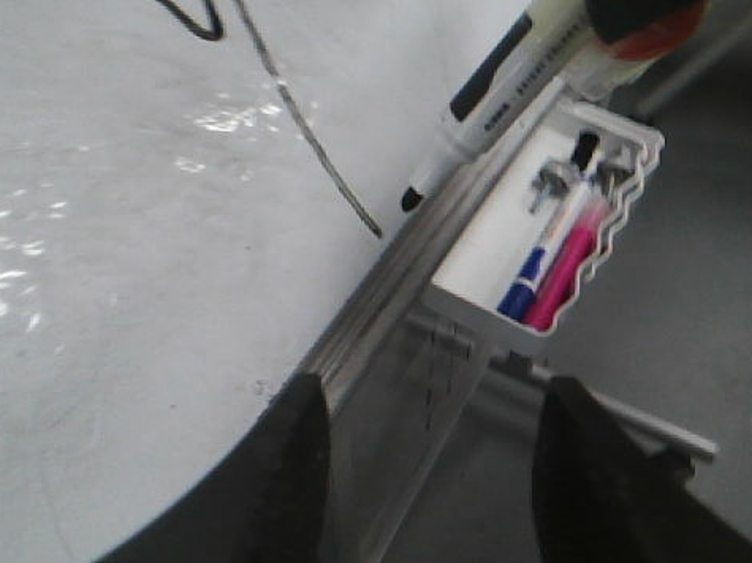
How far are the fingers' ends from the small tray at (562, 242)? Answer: The small tray at (562, 242) is 39.4 cm away.
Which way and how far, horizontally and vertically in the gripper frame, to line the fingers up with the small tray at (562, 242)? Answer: Move the gripper 8.8 cm to the right and 12.4 cm down.
